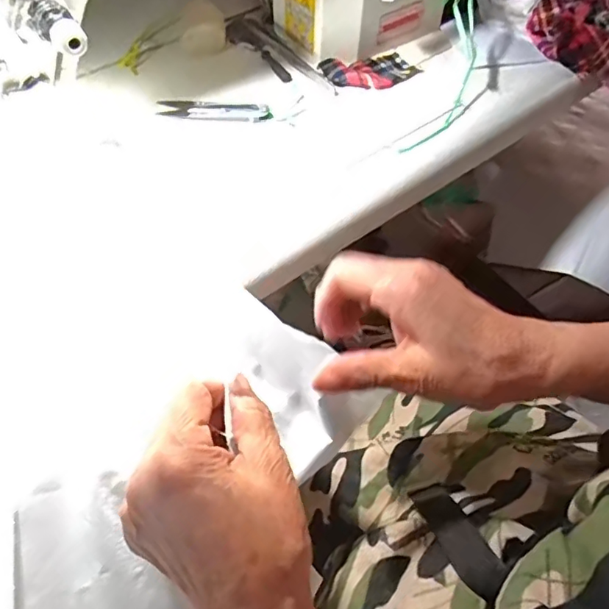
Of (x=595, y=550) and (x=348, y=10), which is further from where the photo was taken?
(x=348, y=10)

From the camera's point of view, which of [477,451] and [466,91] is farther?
[466,91]

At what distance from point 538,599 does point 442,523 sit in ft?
0.326

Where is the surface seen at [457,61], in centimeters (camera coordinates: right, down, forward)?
(14.1, -22.4, 48.8)

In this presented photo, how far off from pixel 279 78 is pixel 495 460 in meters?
0.370

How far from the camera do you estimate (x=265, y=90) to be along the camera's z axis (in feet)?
1.567

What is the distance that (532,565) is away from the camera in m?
0.237

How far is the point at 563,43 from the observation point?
1.579 feet

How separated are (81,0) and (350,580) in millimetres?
406

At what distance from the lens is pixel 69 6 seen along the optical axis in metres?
0.327

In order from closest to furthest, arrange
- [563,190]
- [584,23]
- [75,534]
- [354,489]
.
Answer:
1. [75,534]
2. [354,489]
3. [584,23]
4. [563,190]

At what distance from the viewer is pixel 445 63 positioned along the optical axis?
496 millimetres

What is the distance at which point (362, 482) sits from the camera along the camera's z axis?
1.389 feet

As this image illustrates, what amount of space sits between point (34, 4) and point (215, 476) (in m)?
0.292

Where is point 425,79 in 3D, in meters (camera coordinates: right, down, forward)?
(0.111, -0.206, 0.485)

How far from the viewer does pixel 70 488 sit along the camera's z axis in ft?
0.893

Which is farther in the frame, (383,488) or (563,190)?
(563,190)

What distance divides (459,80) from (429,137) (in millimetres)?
65

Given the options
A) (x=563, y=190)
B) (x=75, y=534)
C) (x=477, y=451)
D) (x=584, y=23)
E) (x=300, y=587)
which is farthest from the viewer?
(x=563, y=190)

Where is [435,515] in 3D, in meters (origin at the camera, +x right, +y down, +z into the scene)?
(0.082, 0.131, 0.329)

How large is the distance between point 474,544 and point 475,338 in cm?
11.7

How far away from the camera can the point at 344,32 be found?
474 millimetres

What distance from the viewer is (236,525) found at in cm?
21.3
